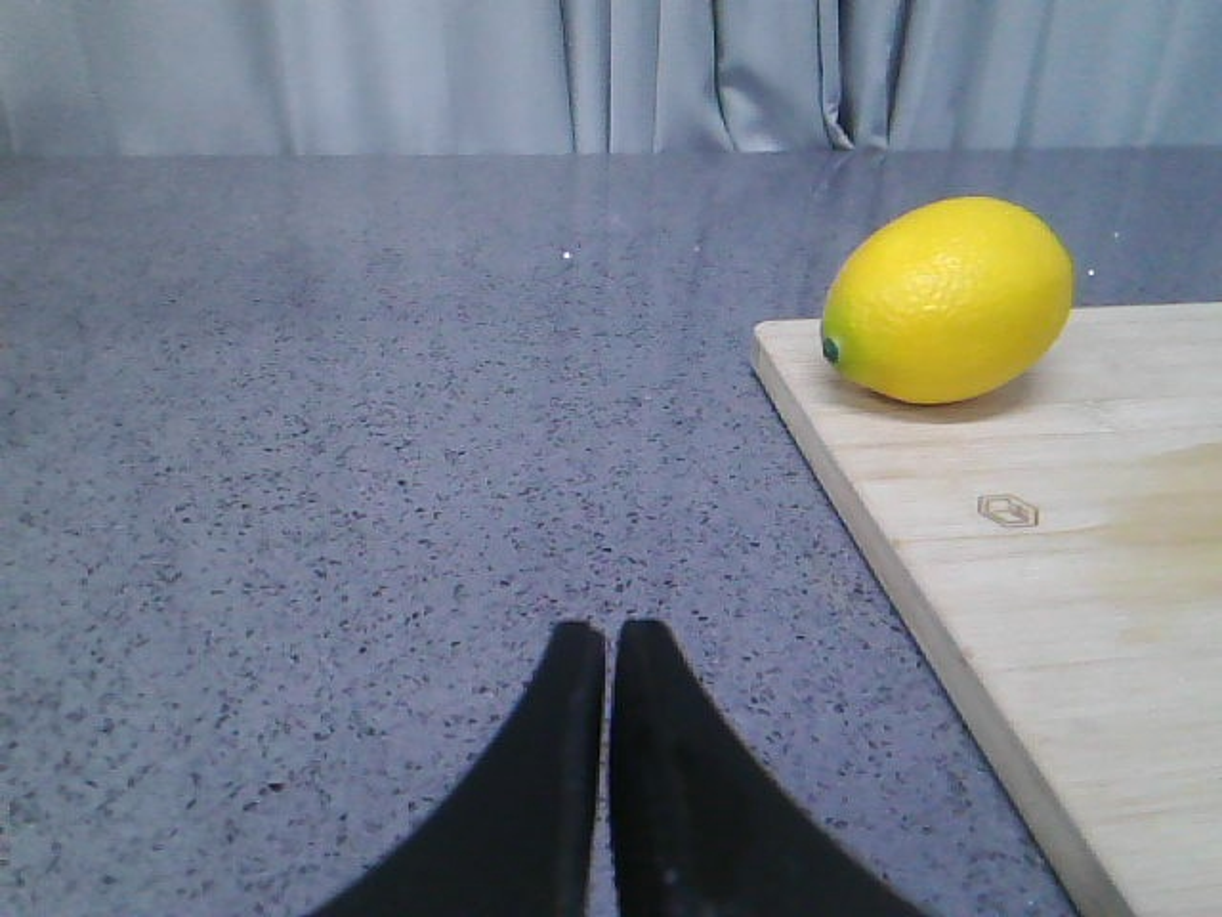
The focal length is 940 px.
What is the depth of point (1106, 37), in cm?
70.2
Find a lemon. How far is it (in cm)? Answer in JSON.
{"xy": [949, 298], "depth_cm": 29.3}
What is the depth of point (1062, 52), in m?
0.713
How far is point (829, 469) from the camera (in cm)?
30.4
